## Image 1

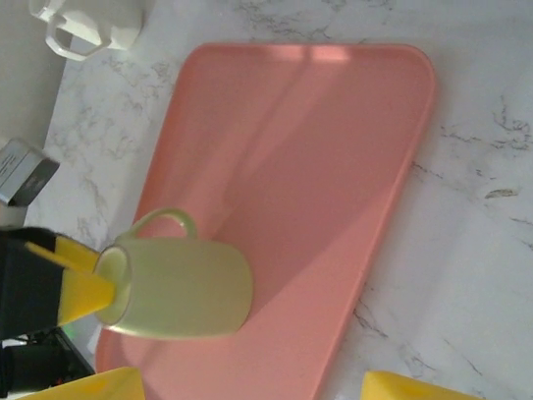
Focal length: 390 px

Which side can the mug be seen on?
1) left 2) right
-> 1) left
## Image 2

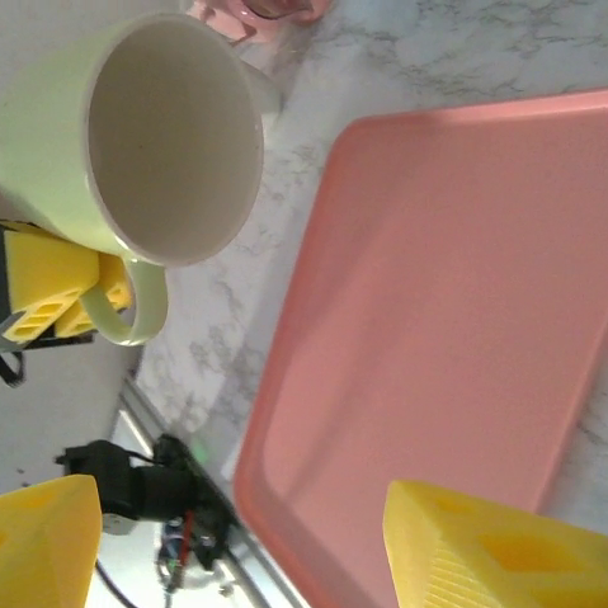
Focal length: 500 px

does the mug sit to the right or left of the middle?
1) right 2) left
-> 2) left
